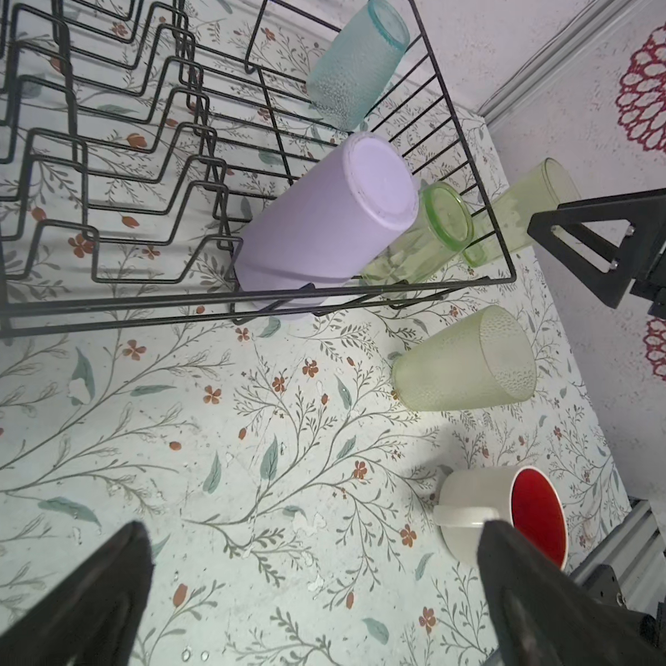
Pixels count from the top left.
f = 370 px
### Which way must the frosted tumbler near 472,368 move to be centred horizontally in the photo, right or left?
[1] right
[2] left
[2] left

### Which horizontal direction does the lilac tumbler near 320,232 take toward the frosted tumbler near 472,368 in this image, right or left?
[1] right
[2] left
[1] right

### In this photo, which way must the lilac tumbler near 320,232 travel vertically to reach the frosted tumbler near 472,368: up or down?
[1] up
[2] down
[2] down

